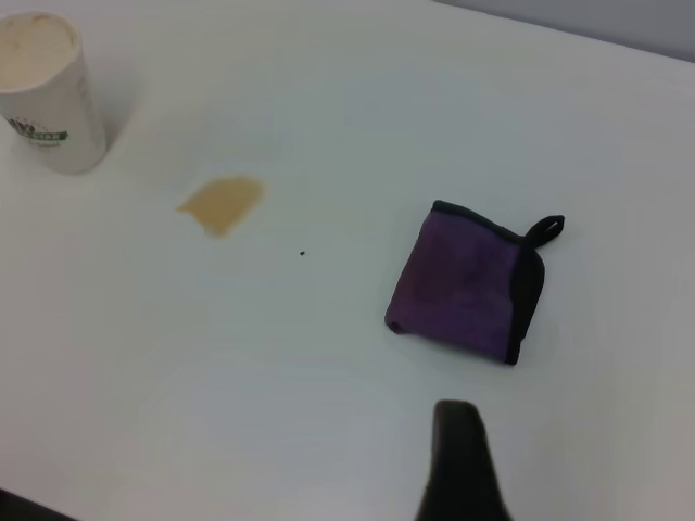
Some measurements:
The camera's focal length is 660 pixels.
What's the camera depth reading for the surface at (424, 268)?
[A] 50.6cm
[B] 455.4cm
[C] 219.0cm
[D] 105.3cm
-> A
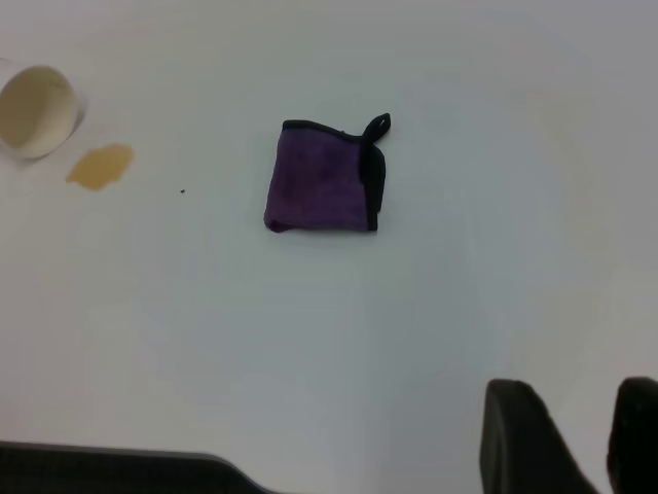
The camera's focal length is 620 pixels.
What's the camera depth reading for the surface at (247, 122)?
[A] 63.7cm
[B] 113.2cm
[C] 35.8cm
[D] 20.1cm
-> A
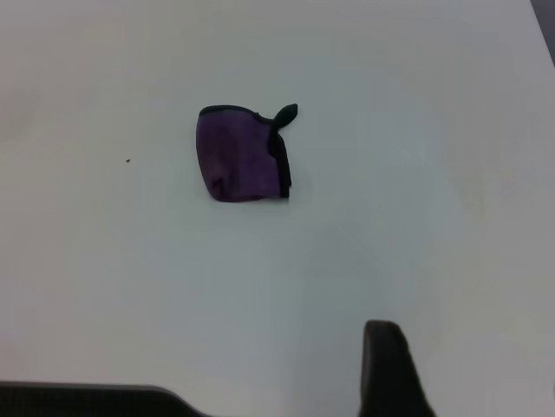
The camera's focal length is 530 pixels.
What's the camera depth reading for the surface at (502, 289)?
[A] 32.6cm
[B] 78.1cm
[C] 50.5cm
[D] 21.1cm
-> C
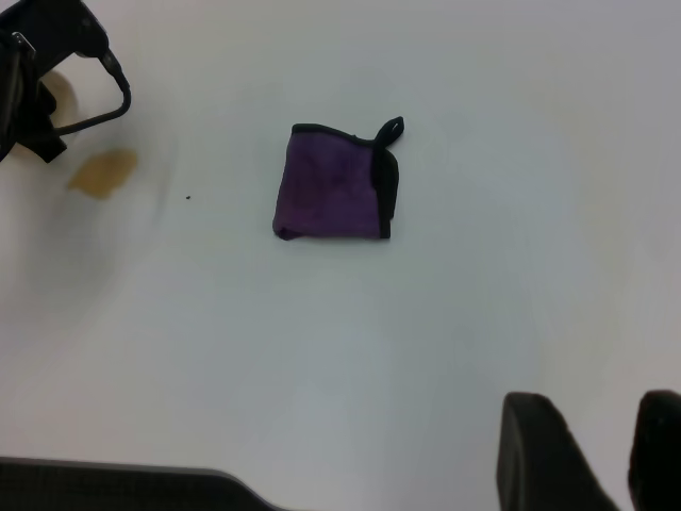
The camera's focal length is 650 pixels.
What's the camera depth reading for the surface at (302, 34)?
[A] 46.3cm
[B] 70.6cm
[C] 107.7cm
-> B
